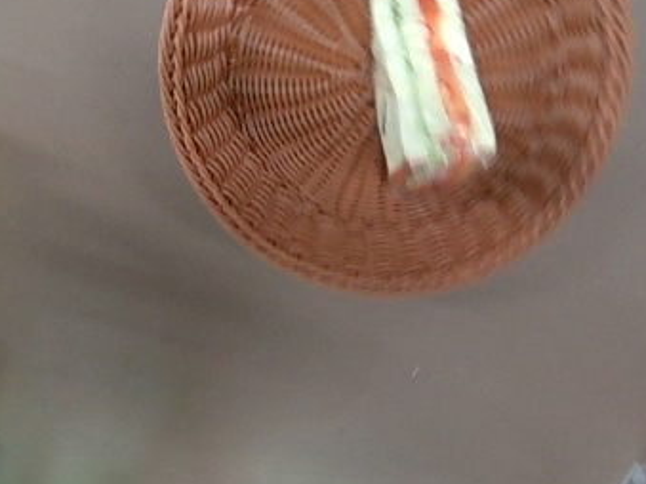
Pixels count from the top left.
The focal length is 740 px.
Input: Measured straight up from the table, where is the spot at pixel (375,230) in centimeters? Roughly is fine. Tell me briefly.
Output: It's 2 centimeters up.
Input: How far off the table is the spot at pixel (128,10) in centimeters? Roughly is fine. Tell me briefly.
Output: Its height is 0 centimeters.
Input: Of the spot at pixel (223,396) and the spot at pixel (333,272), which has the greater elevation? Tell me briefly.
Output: The spot at pixel (333,272) is higher.
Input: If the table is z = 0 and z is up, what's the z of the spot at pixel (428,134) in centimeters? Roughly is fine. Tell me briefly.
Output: Its height is 13 centimeters.
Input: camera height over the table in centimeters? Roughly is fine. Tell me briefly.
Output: It's 53 centimeters up.
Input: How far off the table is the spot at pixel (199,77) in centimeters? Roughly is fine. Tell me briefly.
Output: It's 4 centimeters up.
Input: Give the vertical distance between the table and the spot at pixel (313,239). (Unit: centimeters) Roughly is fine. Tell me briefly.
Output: It's 4 centimeters up.
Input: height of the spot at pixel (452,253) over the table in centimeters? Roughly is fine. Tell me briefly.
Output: Its height is 4 centimeters.
